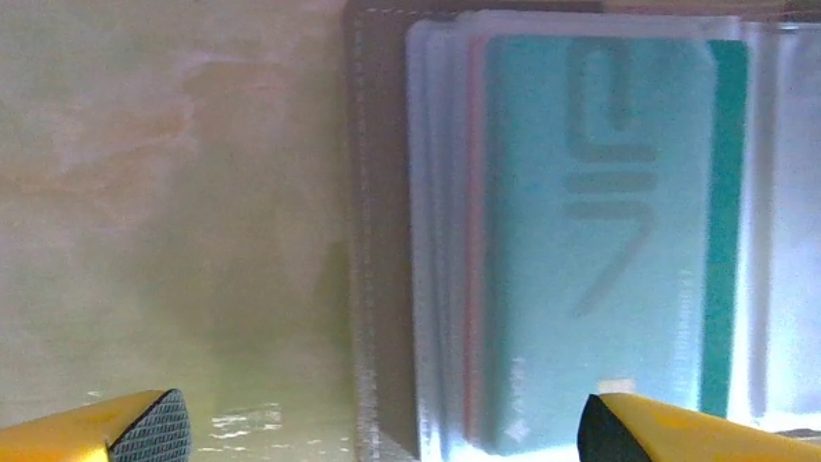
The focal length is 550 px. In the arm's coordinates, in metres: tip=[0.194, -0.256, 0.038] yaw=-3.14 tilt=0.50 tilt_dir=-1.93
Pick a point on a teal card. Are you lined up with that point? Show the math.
Teal card: pixel (600, 245)
Going straight down, the gripper lands at: (364, 346)
Error right in the picture ≈ 0.047 m
Error up in the picture ≈ 0.024 m
Picture right, in the arm's axes = (cos(yaw), sin(yaw)) = (cos(-3.14), sin(-3.14)) = (-1.000, -0.002)
Picture up, in the arm's axes = (-sin(yaw), cos(yaw)) = (0.002, -1.000)
Move = error right × picture right + error up × picture up = 0.047 × (-1.000, -0.002) + 0.024 × (0.002, -1.000) = (-0.047, -0.024) m
New position = tip + move = (0.194, -0.256) + (-0.047, -0.024) = (0.147, -0.280) m
Distance to move = √((-0.047)² + (-0.024)²) = 0.053 m
Lined up (within 0.02 m)? 0.053 ≥ 0.02, so no
